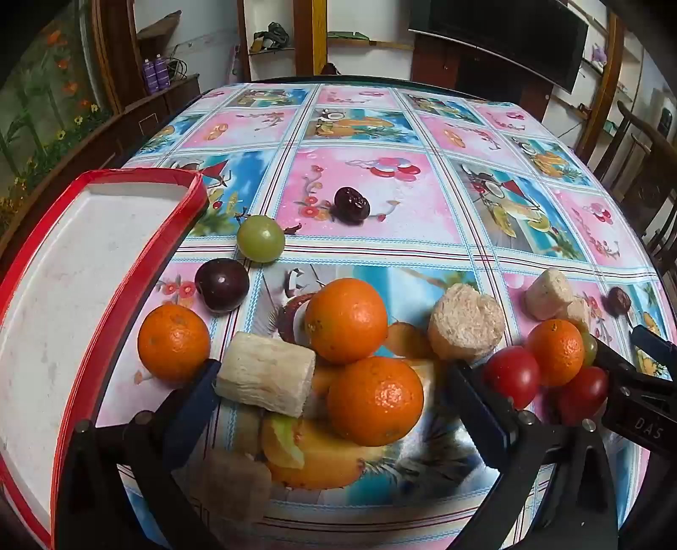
The dark plum near <221, 284> is how far from the camera? Give it in cm. Digits only.
Answer: 11.4
Order the spot at <315, 380> and the spot at <479, 158> by distance to the camera: which is closest?
Answer: spot at <315, 380>
Compare the spot at <400, 499> with the dark date near <352, 204>: which one is closer to the camera?
Answer: spot at <400, 499>
Which is closer to where the photo was taken from, the spot at <226, 413> or the green grape near <260, 238>?
Answer: spot at <226, 413>
distance from camera to the spot at <419, 177>? Give it in cm. Digits only.
Answer: 19.9
